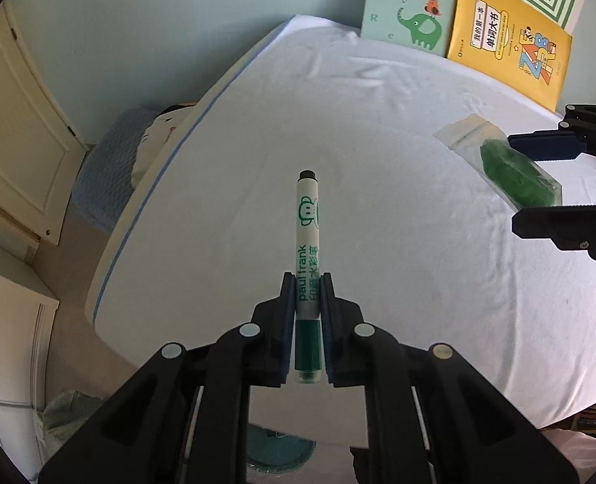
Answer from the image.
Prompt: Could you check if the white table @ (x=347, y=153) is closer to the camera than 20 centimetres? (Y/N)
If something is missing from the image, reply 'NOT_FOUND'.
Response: N.

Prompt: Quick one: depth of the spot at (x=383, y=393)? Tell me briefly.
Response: Somewhere near 5.5 centimetres.

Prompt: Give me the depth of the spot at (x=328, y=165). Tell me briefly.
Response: 26.2 centimetres or so.

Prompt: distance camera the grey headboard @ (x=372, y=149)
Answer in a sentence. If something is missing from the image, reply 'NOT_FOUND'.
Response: NOT_FOUND

